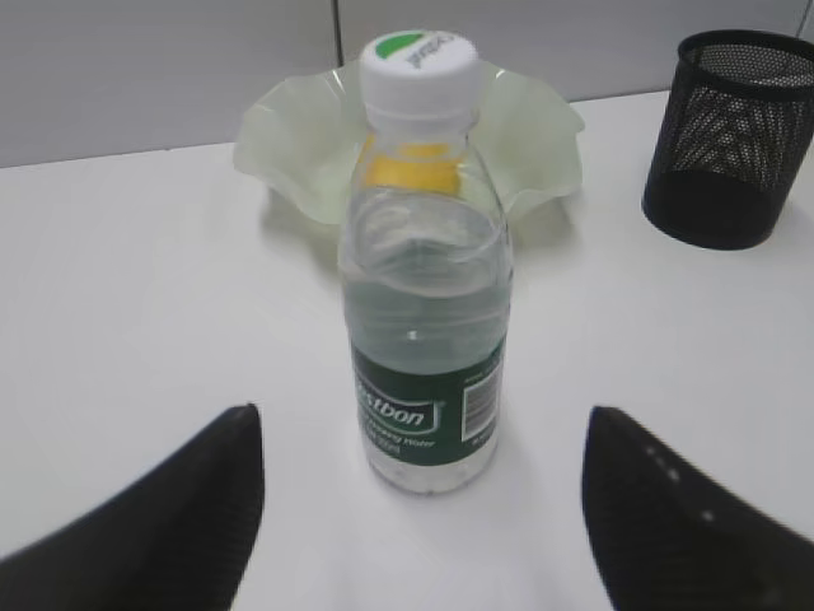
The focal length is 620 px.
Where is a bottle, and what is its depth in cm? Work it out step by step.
Location: (425, 247)
Edges: (340, 266), (510, 257)
Size in pixels = sqrt((510 - 340)^2 + (266 - 257)^2) = 170 px
Actual size: about 5.4 cm
Depth = focal length * actual size / size in pixels = 620 * 5.4 / 170 = 19.7 cm
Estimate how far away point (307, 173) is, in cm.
42.0
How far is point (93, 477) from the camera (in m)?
0.266
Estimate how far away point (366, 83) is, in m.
0.164
